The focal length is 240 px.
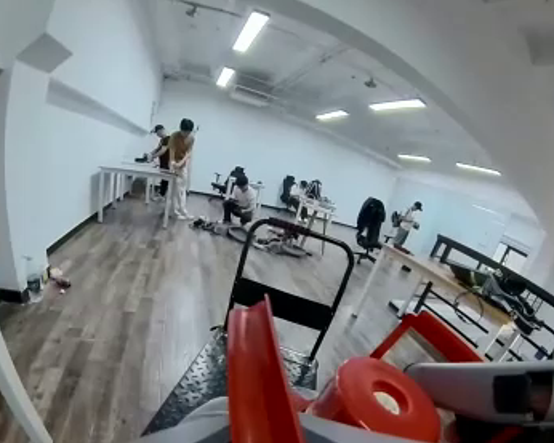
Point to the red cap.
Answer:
(383, 399)

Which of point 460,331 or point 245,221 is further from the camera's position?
point 245,221

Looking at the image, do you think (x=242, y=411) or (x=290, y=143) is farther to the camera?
(x=290, y=143)

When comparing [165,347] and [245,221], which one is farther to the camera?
[245,221]

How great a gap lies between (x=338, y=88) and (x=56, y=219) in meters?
5.862

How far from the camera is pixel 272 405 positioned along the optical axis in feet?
0.199

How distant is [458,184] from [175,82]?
744.4 centimetres

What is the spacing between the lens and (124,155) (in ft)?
12.718

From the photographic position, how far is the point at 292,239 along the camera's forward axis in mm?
3705

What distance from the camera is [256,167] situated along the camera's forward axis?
6.701 m

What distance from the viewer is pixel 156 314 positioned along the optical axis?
1.367 meters

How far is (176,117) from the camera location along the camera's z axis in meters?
5.918

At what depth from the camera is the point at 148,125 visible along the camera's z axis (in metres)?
5.156

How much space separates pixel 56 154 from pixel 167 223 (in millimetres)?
1710

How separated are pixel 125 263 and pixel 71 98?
160.6 cm

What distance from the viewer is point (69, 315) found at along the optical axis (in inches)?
42.63

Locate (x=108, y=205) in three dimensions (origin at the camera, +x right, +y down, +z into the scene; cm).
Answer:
(-265.6, -38.9, 342.2)

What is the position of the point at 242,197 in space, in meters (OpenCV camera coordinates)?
(-0.566, -0.409, 4.078)
